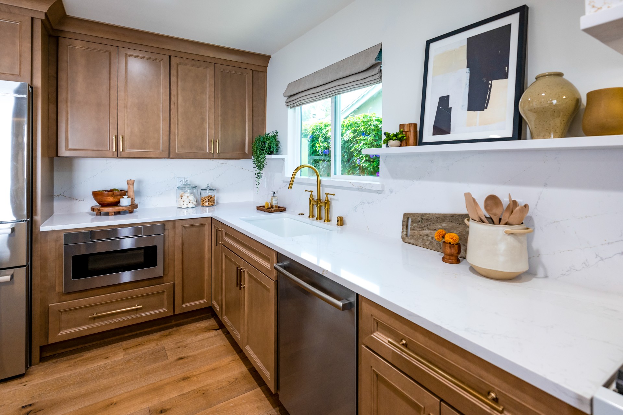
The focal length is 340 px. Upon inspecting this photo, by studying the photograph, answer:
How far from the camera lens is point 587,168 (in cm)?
121

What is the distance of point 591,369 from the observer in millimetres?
712

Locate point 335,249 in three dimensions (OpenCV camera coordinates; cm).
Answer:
(12, 21, 170)

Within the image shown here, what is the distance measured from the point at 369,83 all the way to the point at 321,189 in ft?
2.80

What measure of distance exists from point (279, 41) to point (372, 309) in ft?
8.64

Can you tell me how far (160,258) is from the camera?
2711 mm

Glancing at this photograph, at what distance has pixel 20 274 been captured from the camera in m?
2.16

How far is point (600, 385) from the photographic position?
66 cm

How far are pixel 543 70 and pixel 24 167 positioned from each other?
2825 mm

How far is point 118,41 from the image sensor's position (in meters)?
2.76

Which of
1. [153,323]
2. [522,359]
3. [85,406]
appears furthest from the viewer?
[153,323]

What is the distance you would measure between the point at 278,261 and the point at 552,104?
4.37 feet

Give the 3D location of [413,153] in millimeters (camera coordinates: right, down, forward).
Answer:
(544, -291, 1820)

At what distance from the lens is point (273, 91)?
11.0ft

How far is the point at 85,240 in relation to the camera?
2432mm

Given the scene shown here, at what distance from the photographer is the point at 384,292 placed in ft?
3.66

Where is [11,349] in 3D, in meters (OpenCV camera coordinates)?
(-1.90, 0.90, 2.15)

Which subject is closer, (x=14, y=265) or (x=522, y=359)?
(x=522, y=359)

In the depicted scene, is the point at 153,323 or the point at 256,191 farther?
the point at 256,191

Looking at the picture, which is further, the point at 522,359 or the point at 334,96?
the point at 334,96

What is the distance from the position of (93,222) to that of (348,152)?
193 centimetres

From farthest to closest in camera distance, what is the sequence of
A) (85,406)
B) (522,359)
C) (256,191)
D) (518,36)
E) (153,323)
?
(256,191) → (153,323) → (85,406) → (518,36) → (522,359)

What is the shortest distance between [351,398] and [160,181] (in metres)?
2.75
